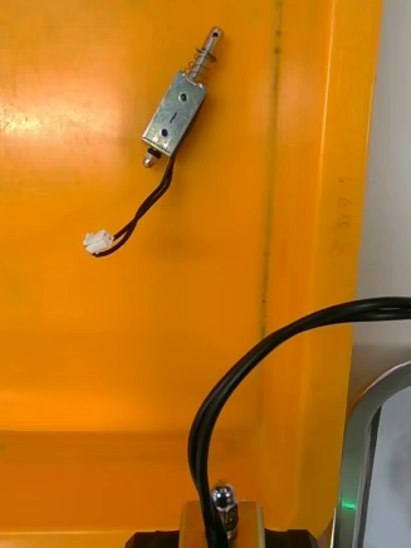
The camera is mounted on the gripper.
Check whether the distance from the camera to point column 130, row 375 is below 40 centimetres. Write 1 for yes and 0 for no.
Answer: 1
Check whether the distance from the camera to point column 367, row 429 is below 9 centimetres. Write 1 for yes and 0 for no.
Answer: 0
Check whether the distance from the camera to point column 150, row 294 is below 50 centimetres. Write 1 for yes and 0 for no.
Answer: 1
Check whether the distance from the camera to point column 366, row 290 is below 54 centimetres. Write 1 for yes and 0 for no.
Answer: 1
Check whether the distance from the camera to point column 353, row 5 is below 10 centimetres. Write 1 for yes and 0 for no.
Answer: 0
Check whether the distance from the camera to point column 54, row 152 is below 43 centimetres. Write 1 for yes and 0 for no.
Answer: 1
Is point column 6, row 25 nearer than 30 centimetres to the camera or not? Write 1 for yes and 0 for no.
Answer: 1
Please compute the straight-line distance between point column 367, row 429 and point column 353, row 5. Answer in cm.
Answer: 16.2 centimetres.
